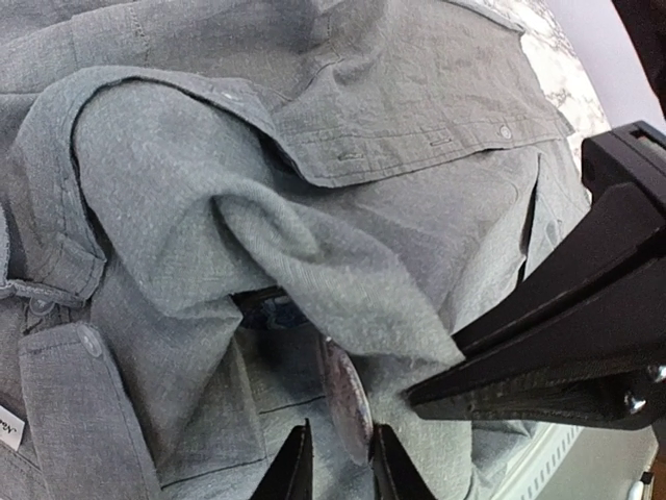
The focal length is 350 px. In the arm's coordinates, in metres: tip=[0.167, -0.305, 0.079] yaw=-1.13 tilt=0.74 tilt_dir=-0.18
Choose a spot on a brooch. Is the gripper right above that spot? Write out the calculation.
Brooch: pixel (349, 397)
Where the gripper would land: (343, 439)
Gap right in the image ≈ 0.000 m
Gap up in the image ≈ 0.013 m
Image right, in the arm's axes = (cos(yaw), sin(yaw)) = (cos(-1.13), sin(-1.13)) = (0.427, -0.904)
Image up, in the arm's axes = (-sin(yaw), cos(yaw)) = (0.904, 0.427)
Move = gap right × image right + gap up × image up = 0.000 × (0.427, -0.904) + 0.013 × (0.904, 0.427) = (0.012, 0.006) m
Target = tip + move = (0.167, -0.305) + (0.012, 0.006) = (0.179, -0.299) m
Length of the move = √(0.012² + 0.006²) = 0.013 m
Lined up (within 0.02 m)? 0.013 < 0.02, so yes
